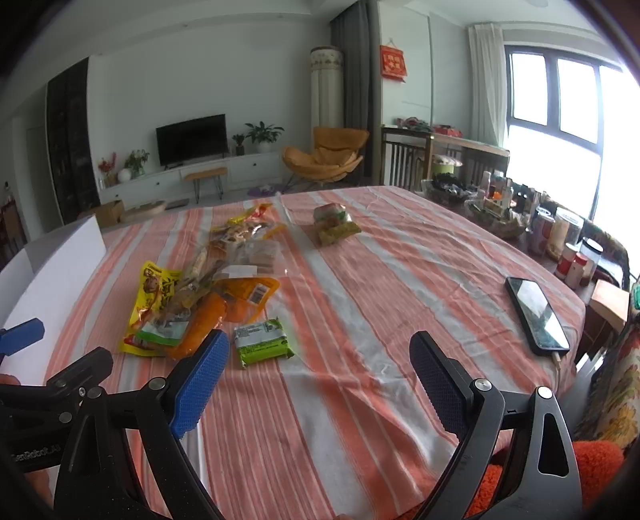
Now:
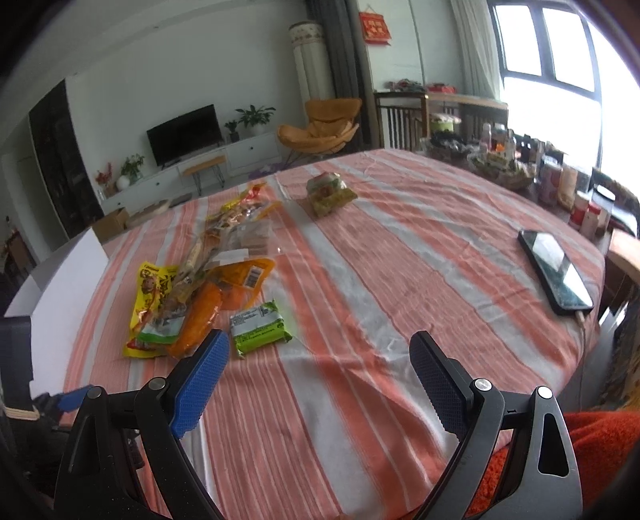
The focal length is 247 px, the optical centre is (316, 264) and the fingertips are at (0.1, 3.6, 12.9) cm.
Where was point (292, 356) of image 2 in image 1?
[293, 372]
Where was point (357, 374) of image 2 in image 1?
[354, 392]
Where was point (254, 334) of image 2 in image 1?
[258, 348]
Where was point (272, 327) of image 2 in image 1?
[276, 343]
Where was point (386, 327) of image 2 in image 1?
[380, 354]
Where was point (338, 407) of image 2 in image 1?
[334, 421]
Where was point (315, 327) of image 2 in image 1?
[316, 348]
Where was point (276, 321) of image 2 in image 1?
[280, 338]
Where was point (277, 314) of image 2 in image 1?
[282, 331]
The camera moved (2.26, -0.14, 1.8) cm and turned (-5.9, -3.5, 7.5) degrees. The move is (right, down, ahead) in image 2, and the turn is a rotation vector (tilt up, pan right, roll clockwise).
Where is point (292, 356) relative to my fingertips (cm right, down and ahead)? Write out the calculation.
In image 1: (293, 372)
Lens distortion: small
Without the rotation = (293, 372) rotated by (5.9, 3.5, -7.5) degrees = (321, 344)
Shift in x = 321 - 292 = 29 px
Pixels from centre = 321 - 316 = 5 px
Depth = (focal length × move right - pixels from centre × move ahead) / shift = (247 × 2.26 - 5 × 1.8) / 29 = (558.22 - 9) / 29 = 549.22 / 29 = 18.9 cm
Right of the camera ≈ -2.0 cm
Down from the camera ≈ 7.4 cm
From the fingertips = (right, down, depth) - fingertips = (-2.0, 7.4, 18.9) - (0.1, 3.6, 12.9) = (-2.1, 3.8, 6.0) cm
Is that point where the fingertips would close? no
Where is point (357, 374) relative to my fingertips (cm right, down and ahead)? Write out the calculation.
In image 1: (354, 392)
Lens distortion: too large to triangulate
Estimated depth ≈ 16.7 cm
Right of the camera ≈ 3.0 cm
Down from the camera ≈ 8.0 cm
From the fingertips = (right, down, depth) - fingertips = (3.0, 8.0, 16.7) - (0.1, 3.6, 12.9) = (2.9, 4.4, 3.8) cm
Is that point where the fingertips would close? no
